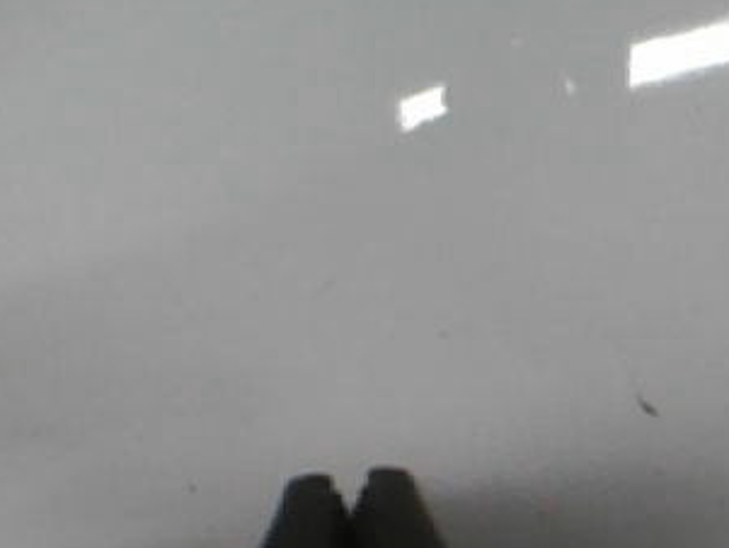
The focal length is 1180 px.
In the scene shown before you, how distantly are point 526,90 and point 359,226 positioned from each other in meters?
0.03

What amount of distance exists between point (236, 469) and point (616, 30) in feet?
0.25

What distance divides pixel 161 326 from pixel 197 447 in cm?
1.8

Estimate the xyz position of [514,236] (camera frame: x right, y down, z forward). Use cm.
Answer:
(1.9, -0.5, 15.2)

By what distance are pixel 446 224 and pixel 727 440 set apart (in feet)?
0.15

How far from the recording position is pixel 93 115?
0.16 m

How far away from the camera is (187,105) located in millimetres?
155

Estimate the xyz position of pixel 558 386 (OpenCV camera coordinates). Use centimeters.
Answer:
(2.5, 1.5, 15.6)

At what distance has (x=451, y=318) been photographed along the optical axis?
0.16 metres

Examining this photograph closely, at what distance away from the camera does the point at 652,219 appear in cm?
14.9

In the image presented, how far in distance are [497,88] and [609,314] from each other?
0.105 ft

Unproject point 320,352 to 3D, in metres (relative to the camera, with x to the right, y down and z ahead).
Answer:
(-0.006, 0.011, 0.160)

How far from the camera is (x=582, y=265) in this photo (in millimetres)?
152

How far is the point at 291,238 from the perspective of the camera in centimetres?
15.7

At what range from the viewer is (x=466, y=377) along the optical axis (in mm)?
157

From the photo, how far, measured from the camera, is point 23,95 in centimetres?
15.8

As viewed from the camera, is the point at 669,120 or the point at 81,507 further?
the point at 81,507

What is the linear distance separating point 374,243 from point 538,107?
0.03 m

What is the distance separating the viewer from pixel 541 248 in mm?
152

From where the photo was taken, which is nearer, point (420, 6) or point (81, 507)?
point (420, 6)
